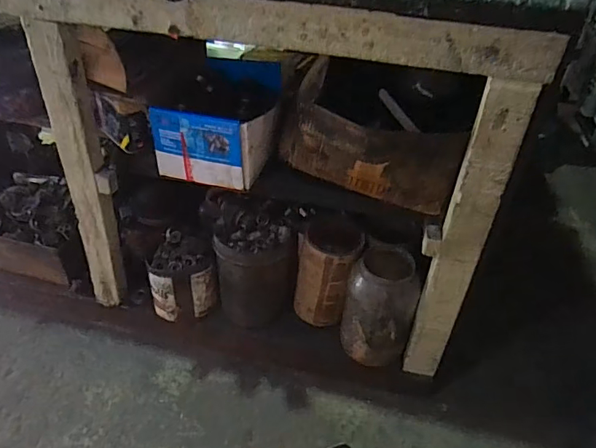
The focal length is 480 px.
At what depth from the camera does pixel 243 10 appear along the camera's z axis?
2.226ft

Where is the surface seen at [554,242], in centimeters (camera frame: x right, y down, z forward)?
(79.7, 5.8, 149.3)

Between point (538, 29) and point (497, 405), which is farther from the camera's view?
point (497, 405)

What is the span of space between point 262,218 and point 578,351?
89.5 centimetres

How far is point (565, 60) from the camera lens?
628 mm

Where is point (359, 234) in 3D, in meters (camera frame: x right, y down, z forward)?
(0.136, 0.022, 1.062)

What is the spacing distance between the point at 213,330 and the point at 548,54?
2.831 ft

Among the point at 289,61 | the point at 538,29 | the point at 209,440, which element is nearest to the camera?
the point at 538,29

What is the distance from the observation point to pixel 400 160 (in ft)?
2.651

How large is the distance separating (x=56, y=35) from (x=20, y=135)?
2.529ft

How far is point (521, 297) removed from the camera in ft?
4.087

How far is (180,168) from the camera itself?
3.020ft

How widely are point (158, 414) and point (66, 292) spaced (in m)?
0.386

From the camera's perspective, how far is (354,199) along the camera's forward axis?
106.1 centimetres

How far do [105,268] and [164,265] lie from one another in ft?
0.545

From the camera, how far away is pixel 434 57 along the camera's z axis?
2.156 feet

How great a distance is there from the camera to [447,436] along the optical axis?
1014mm

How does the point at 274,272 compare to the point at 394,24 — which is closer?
the point at 394,24

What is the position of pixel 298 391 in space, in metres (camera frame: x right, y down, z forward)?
(0.002, 0.374, 1.075)

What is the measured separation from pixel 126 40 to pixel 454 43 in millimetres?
643

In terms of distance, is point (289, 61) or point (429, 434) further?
point (289, 61)

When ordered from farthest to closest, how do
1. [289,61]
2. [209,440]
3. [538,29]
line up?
[289,61] → [209,440] → [538,29]

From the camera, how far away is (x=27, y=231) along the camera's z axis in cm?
107.2
